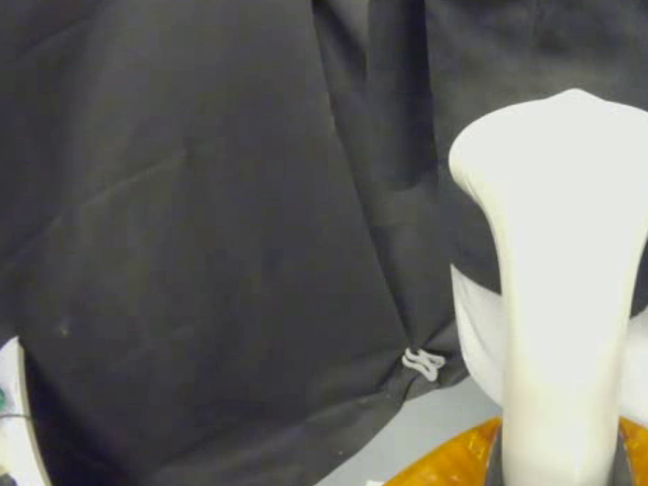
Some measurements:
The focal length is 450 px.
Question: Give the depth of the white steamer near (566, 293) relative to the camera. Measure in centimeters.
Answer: about 11.2 centimeters

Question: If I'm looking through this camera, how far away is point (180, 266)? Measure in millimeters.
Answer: about 887 millimeters

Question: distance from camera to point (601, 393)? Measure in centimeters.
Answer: about 9.8 centimeters

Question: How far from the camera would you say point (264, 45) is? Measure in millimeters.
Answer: about 759 millimeters

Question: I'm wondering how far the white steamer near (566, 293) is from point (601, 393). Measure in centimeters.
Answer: about 3.4 centimeters

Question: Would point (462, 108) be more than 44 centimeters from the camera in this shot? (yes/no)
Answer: no

